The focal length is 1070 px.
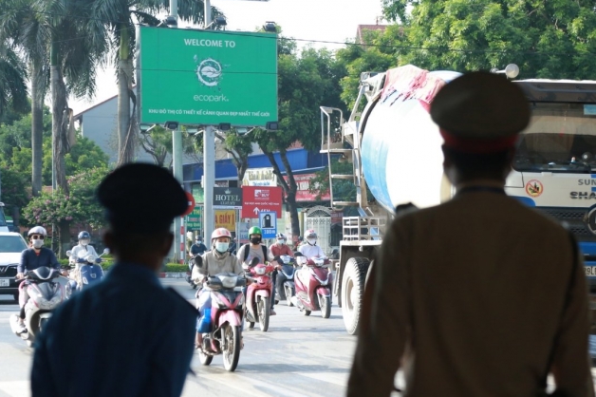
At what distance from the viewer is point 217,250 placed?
12627 millimetres

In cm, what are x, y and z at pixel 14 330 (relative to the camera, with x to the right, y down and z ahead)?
(-378, 177, 1432)

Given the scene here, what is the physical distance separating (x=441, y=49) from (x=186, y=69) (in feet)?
26.1

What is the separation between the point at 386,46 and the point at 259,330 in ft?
71.5

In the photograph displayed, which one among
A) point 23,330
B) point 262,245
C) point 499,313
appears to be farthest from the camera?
point 262,245

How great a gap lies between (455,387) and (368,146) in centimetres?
1429

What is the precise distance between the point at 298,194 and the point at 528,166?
133 ft

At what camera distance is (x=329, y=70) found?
151ft

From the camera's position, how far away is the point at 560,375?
2619 millimetres

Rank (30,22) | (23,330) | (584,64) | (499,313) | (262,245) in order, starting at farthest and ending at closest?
1. (30,22)
2. (584,64)
3. (262,245)
4. (23,330)
5. (499,313)

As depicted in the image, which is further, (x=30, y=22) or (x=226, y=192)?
(x=30, y=22)

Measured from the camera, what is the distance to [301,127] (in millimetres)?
43743

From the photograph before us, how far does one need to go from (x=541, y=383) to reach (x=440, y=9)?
32.0m

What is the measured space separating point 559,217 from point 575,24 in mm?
20946

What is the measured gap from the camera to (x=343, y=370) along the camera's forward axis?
12.1 meters

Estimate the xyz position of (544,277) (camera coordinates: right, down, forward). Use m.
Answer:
(0.59, 0.19, 2.57)

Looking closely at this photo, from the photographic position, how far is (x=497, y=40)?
104 ft

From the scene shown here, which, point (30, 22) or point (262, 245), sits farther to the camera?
point (30, 22)

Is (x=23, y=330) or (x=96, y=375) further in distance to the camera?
(x=23, y=330)

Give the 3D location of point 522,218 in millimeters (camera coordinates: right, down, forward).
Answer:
(543, 49, 2586)

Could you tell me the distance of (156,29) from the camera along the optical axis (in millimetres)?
33329

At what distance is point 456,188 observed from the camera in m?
2.73

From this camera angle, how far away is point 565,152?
473 inches
